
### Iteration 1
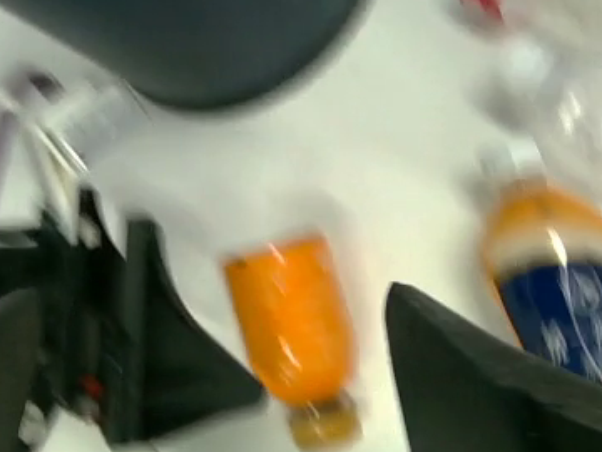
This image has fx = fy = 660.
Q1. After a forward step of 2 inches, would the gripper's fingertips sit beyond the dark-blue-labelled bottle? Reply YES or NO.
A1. NO

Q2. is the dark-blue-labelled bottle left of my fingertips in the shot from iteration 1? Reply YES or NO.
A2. NO

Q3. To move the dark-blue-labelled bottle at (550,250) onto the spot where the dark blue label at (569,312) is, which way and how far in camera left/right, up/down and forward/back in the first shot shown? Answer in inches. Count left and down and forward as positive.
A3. -0.2, +1.1, -0.3


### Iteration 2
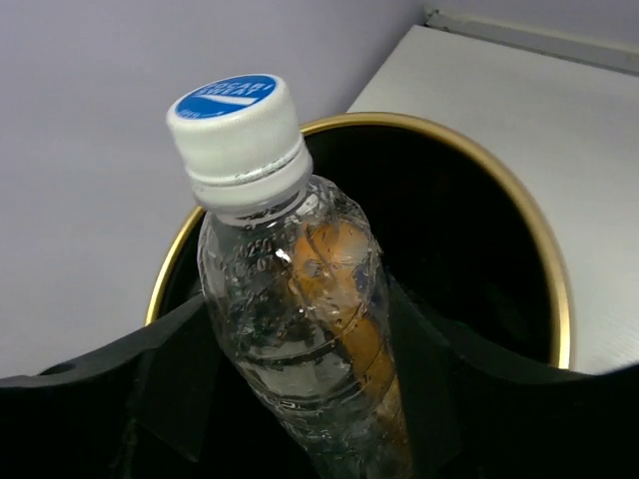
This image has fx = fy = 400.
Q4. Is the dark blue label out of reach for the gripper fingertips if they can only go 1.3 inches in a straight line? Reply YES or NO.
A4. YES

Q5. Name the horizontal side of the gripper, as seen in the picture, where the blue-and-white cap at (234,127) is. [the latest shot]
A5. left

